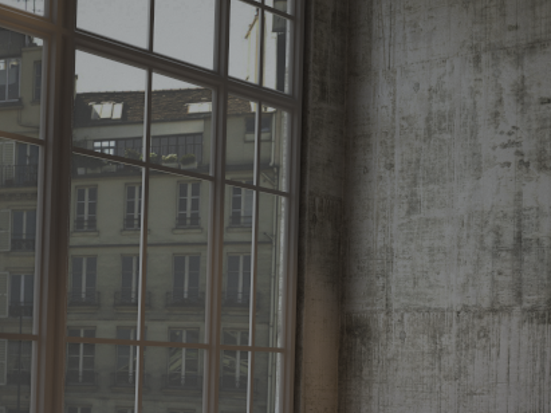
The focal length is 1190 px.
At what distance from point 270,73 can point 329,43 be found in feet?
2.06

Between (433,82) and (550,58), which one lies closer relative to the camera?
(550,58)

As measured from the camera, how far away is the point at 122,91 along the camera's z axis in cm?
686

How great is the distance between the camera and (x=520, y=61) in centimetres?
764

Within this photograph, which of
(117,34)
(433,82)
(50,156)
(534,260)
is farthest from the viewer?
(433,82)

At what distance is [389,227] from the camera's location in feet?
26.5

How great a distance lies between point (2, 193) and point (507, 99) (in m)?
3.30

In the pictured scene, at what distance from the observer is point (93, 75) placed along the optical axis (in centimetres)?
669

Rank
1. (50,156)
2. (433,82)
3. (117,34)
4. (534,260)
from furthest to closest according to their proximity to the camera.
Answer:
(433,82) → (534,260) → (117,34) → (50,156)

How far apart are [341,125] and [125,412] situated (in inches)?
109

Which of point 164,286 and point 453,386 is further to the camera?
point 453,386

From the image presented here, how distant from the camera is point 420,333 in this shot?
7.82 meters

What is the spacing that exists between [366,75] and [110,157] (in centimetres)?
233

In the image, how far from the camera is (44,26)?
6.40 metres

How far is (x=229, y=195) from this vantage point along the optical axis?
7.54m

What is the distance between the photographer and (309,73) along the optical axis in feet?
26.8

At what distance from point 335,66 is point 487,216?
158 cm

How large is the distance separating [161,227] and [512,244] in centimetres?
221

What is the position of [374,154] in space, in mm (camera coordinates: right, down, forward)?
(676, -346, 8238)

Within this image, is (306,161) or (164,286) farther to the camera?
(306,161)

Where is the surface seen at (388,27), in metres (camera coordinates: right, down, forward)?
(0.76, -1.21, 8.31)

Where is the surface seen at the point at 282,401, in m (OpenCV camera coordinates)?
(0.05, 1.29, 7.80)

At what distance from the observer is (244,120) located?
303 inches
